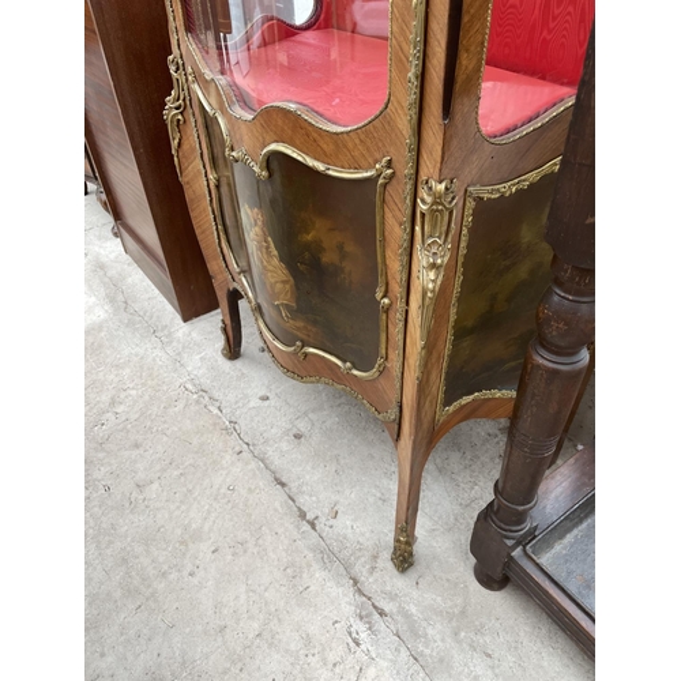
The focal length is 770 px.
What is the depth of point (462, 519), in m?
1.276
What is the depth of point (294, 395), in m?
1.541
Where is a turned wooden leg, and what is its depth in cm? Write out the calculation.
Location: (537, 414)
Endpoints: (485, 586), (583, 270)
Size in the image = sqrt((583 - 485)^2 + (586 - 270)^2) = 331 px
Actual size: about 39.7 cm
Distance = focal length * actual size / size in the image = 770 * 39.7 / 331 = 92.4 cm
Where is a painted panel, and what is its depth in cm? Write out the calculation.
Location: (497, 288)
Endpoints: (451, 410), (522, 179)
Size in the image = sqrt((522 - 451)^2 + (410 - 179)^2) = 242 px
Actual size: about 30.7 cm
Distance = focal length * actual size / size in the image = 770 * 30.7 / 242 = 97.7 cm
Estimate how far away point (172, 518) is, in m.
1.307
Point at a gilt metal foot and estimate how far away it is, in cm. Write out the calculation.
Location: (402, 549)
Endpoints: (402, 571), (403, 523)
Size in the image = sqrt((403 - 402)^2 + (571 - 523)^2) = 48 px
Actual size: about 7.3 cm
Distance = focal length * actual size / size in the image = 770 * 7.3 / 48 = 117.1 cm
